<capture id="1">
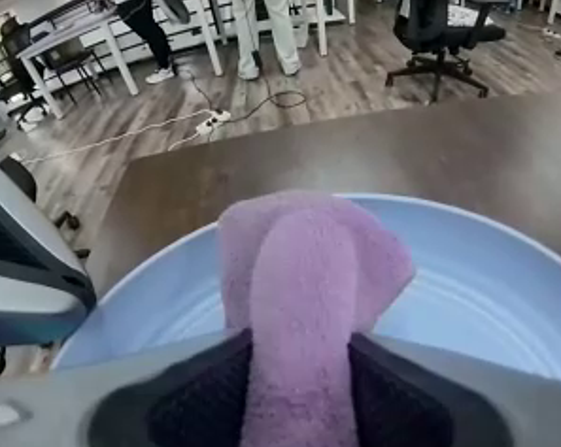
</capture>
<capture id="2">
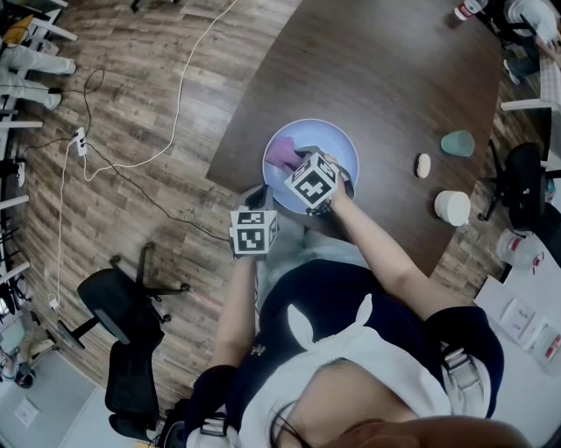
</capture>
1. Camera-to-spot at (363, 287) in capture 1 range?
The depth is 0.110 meters.
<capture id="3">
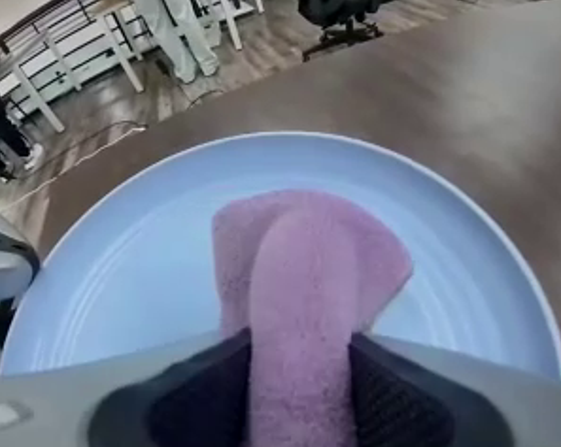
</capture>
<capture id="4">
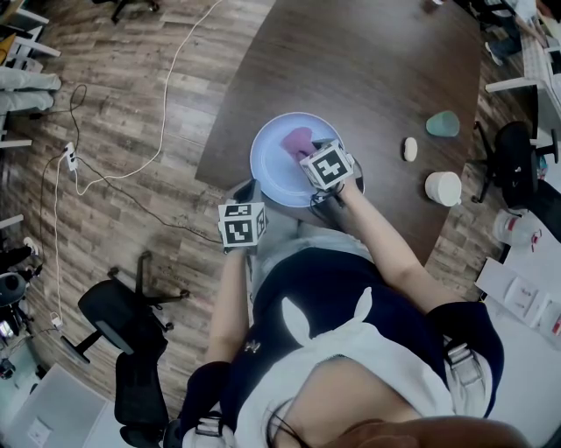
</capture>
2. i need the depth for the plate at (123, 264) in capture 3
Looks like 0.170 meters.
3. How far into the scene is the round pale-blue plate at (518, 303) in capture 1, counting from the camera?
Estimated at 0.103 meters.
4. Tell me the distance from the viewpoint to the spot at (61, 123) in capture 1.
2.433 meters from the camera.
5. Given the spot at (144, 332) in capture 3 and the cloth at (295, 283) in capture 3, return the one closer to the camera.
Should be the cloth at (295, 283) in capture 3.
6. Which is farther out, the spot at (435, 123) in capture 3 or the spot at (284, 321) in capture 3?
It's the spot at (435, 123) in capture 3.
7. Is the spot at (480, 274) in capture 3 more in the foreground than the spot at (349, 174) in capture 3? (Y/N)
Y.
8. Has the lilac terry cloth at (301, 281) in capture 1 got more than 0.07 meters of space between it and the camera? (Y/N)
Y.
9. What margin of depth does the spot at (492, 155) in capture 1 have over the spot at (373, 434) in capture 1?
Close to 0.104 meters.
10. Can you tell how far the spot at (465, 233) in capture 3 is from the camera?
That's 0.111 meters.
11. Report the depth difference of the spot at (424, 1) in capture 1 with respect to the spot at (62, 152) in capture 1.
Close to -0.904 meters.
